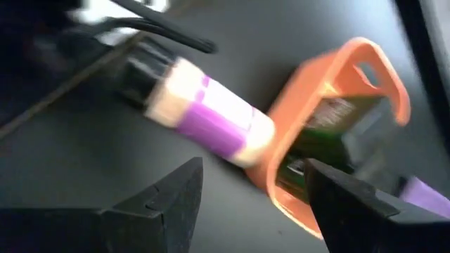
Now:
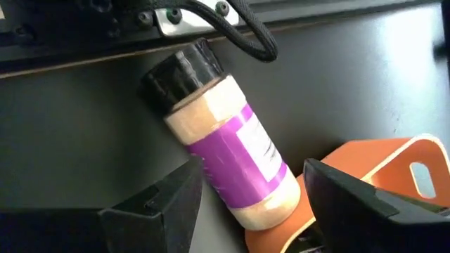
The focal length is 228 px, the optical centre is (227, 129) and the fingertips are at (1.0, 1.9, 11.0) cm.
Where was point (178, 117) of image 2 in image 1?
[154, 109]
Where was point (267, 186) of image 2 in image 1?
[247, 132]
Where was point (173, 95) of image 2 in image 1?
[142, 95]
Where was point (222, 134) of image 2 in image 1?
[196, 110]
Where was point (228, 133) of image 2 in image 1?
[200, 106]
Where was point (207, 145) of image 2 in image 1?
[186, 122]
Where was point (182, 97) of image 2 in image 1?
[150, 93]
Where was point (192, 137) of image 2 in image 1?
[172, 120]
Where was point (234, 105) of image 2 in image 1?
[194, 81]
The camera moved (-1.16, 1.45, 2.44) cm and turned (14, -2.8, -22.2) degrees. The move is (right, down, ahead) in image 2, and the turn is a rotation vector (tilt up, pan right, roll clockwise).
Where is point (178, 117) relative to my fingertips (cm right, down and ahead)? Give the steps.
Match in image 1: (154, 109)
Lens distortion: small
With the camera's turn undone = (154, 109) rotated by (-14, 2.8, 22.2) degrees = (168, 140)
Disparity in y = 140 − 117 = 23 px
Pixels from centre = 140 − 129 = 11 px
Depth = (focal length × move down − pixels from centre × move ahead) ÷ disparity = (228 × 1.45 − 11 × 2.44) ÷ 23 = (330.6 − 26.84) ÷ 23 = 303.76 ÷ 23 = 13.2 cm
Right of the camera = (x − centre x) × depth ÷ focal length = (178 − 227) × 13.2 ÷ 228 = -2.8 cm
Down from the camera = (y − centre y) × depth ÷ focal length = (117 − 129) × 13.2 ÷ 228 = -0.7 cm
Offset = (right, down, depth) − fingertips = (-2.8, -0.7, 13.2) − (1.0, 1.9, 11.0) = (-3.8, -2.6, 2.2) cm
Would closing now pinch that exact spot? no
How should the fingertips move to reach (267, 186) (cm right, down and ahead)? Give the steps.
Match in image 1: (247, 132)
Lens distortion: small
With the camera's turn undone = (247, 132) rotated by (-14, 2.8, 22.2) degrees = (245, 198)
Disparity in x = 245 − 267 = -22 px
Pixels from centre = 245 − 227 = 18 px
Depth = (focal length × move right − pixels from centre × move ahead) ÷ disparity = (228 × (-1.16) − 18 × 2.44) ÷ (-22) = (-264.48 − 43.92) ÷ (-22) = -308.4 ÷ (-22) = 14.0 cm
Right of the camera = (x − centre x) × depth ÷ focal length = (267 − 227) × 14.0 ÷ 228 = 2.5 cm
Down from the camera = (y − centre y) × depth ÷ focal length = (186 − 129) × 14.0 ÷ 228 = 3.5 cm
Offset = (right, down, depth) − fingertips = (2.5, 3.5, 14.0) − (1.0, 1.9, 11.0) = (1.5, 1.6, 3.0) cm
Would closing now pinch that exact spot? no
